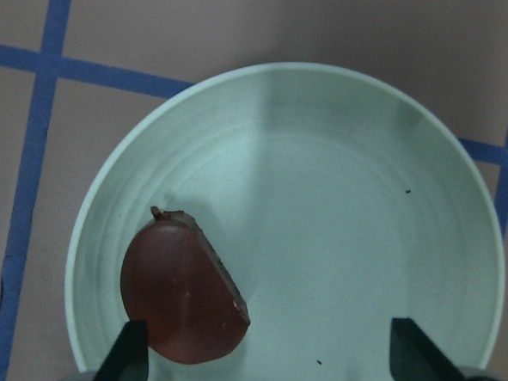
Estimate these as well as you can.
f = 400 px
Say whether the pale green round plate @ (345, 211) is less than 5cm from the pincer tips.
Nope
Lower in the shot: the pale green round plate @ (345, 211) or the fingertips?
The fingertips
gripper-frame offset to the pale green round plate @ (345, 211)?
4.3cm right, then 4.1cm up, then 4.4cm forward
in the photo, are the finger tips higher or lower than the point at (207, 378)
Higher
